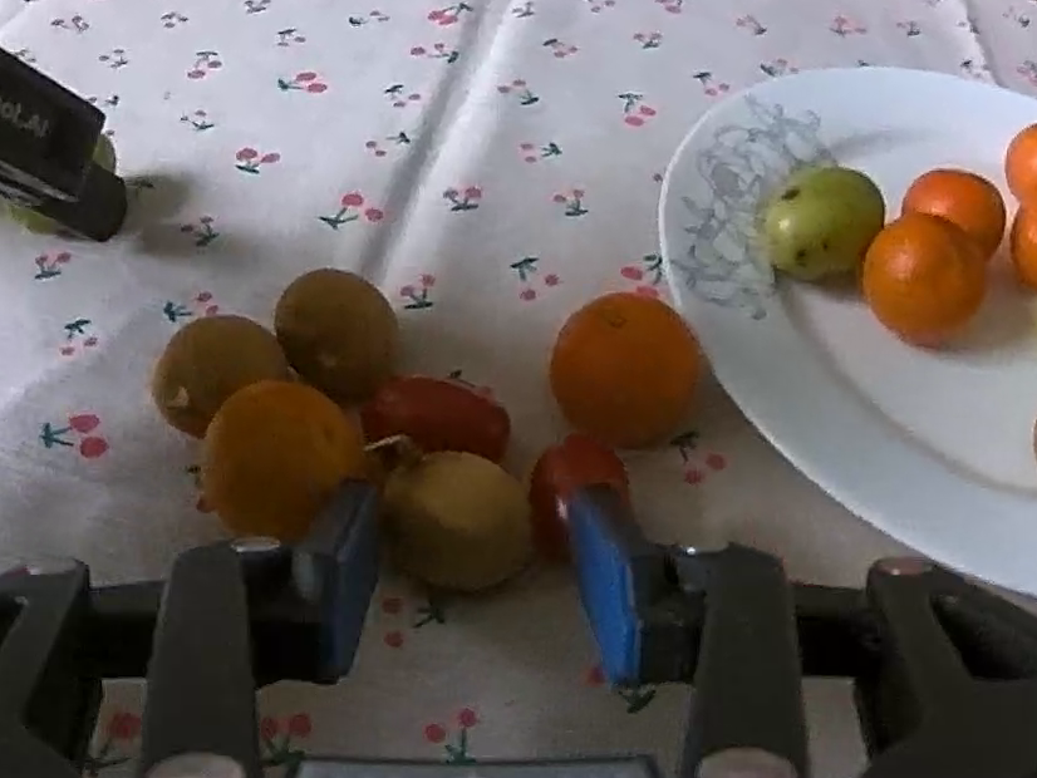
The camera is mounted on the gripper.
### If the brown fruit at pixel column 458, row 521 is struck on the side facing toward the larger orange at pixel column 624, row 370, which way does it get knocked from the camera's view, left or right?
left

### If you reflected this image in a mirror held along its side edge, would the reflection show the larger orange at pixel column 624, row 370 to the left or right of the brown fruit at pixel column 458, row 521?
left

